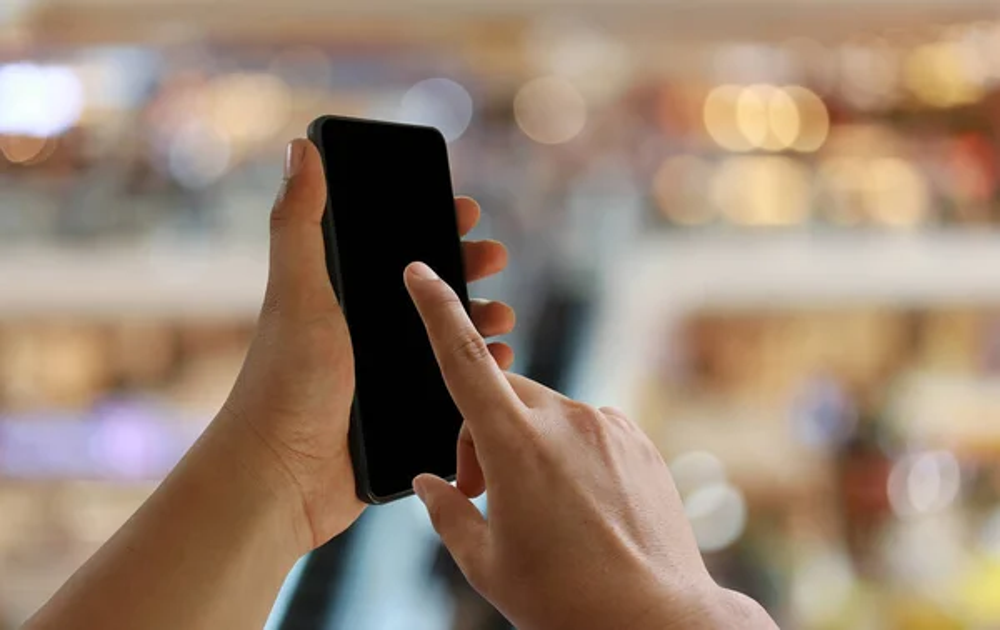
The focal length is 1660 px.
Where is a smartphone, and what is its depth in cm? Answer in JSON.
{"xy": [379, 300], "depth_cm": 65.9}
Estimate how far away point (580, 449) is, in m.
0.570
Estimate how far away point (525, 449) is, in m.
0.553
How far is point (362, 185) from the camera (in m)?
0.659
